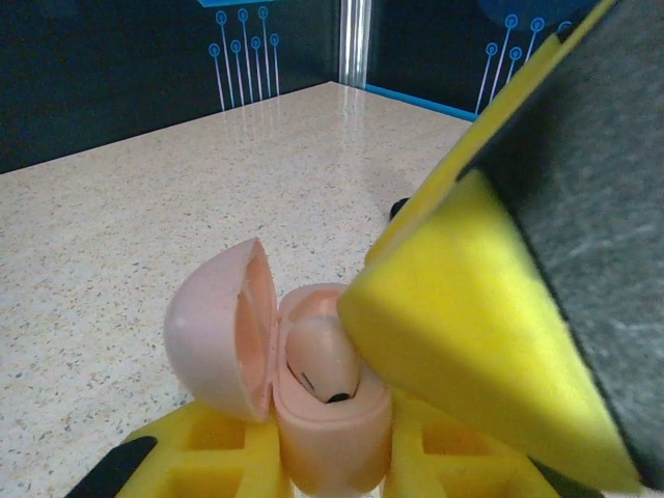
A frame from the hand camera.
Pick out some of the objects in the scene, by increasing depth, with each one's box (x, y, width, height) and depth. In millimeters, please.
1. black plastic object: [65, 436, 93, 62]; 54 mm
2. pink wireless earbud: [285, 315, 75, 89]; 65 mm

